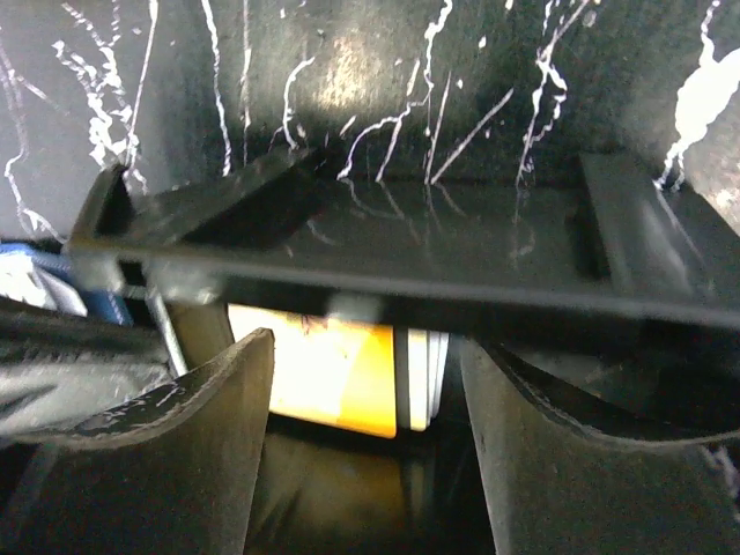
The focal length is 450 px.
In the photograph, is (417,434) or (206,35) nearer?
(206,35)

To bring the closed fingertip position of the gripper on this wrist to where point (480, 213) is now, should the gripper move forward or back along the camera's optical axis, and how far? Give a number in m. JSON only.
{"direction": "back", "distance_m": 0.034}

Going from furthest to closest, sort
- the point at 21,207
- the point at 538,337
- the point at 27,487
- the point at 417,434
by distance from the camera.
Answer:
the point at 21,207 → the point at 417,434 → the point at 538,337 → the point at 27,487

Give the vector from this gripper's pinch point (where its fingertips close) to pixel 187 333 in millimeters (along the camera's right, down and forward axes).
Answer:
(-60, -2, 0)

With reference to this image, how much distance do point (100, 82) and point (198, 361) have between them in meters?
0.104

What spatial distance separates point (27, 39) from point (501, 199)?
172mm

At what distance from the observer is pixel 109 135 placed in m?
0.168

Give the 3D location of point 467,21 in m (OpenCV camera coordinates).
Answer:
(0.024, -0.068, 0.116)

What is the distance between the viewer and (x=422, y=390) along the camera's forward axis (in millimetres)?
157

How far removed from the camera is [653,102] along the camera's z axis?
113mm

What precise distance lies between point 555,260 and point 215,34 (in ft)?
0.396

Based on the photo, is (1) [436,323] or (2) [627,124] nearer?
(1) [436,323]

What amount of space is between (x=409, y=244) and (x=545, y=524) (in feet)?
0.194

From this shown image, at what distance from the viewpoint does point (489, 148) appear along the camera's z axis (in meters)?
0.130

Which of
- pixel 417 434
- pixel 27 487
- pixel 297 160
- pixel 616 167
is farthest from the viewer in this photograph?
pixel 417 434

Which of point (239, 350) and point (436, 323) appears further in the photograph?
point (239, 350)

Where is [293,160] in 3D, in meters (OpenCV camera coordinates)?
(-0.025, -0.037, 0.137)

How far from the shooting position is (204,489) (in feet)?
0.284

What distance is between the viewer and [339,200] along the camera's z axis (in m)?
0.131

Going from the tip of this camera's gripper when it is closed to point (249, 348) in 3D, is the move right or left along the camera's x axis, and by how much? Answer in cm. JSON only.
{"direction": "left", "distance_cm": 3.2}

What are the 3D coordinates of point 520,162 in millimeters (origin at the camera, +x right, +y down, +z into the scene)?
(42, -34, 130)

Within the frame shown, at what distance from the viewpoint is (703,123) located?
0.112 metres

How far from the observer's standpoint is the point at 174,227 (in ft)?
0.310

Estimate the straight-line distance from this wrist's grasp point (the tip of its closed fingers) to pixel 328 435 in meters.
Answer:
0.057

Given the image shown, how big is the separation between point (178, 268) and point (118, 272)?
15 mm

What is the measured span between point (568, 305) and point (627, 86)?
77mm

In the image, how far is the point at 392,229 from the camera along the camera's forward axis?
0.357 feet
